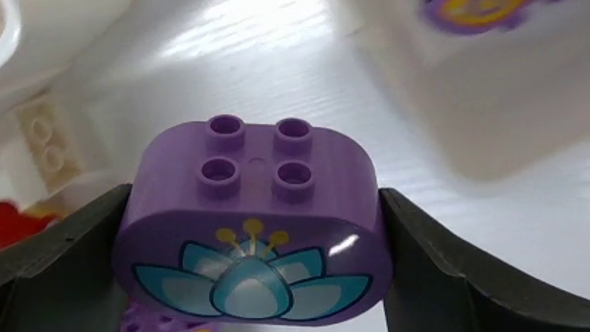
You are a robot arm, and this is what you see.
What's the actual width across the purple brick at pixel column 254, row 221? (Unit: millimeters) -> 54
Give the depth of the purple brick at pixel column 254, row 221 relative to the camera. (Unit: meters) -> 0.111
